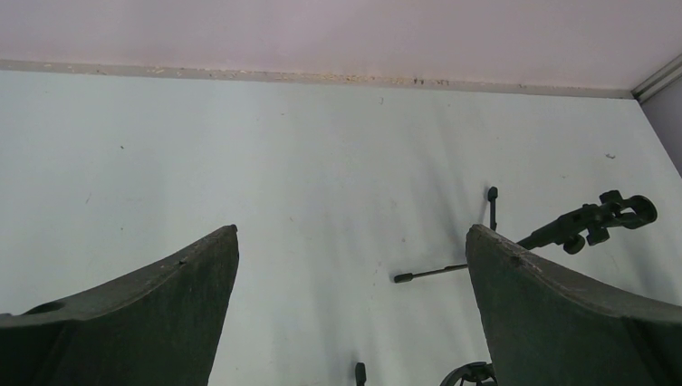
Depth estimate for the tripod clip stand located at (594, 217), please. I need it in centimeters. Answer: 33.8 centimeters
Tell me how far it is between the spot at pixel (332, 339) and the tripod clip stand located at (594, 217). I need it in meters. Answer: 0.288 meters
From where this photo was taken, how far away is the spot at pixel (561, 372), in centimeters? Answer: 7.9 centimeters
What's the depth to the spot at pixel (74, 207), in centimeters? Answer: 42.4 centimeters
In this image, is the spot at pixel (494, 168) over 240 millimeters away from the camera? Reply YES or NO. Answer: YES
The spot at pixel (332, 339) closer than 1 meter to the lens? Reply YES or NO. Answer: YES
